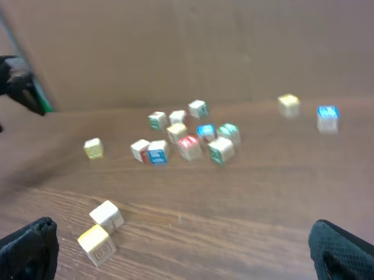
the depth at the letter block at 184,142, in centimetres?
45.3 cm

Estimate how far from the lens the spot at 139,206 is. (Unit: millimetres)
375 mm

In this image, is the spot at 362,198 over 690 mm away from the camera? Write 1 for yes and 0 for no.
0

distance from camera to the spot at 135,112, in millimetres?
745 mm

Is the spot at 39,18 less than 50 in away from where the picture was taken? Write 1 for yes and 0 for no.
1

